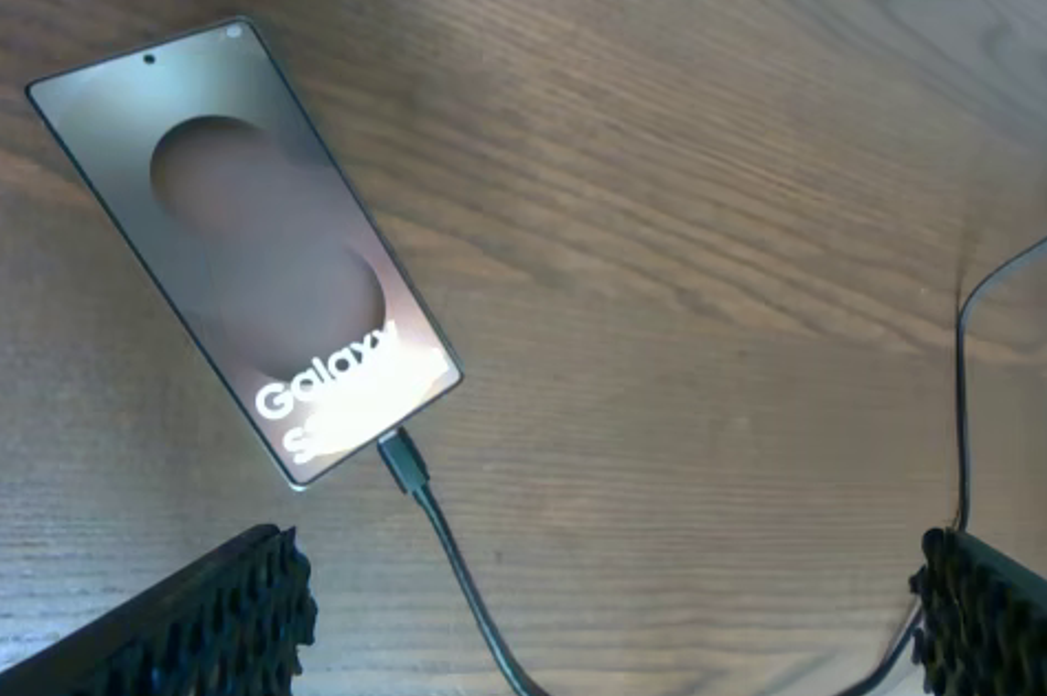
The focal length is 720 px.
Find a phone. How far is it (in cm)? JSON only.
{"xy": [179, 126], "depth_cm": 25.1}
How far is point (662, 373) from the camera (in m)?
0.365
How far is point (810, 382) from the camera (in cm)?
42.2
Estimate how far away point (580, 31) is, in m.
0.362
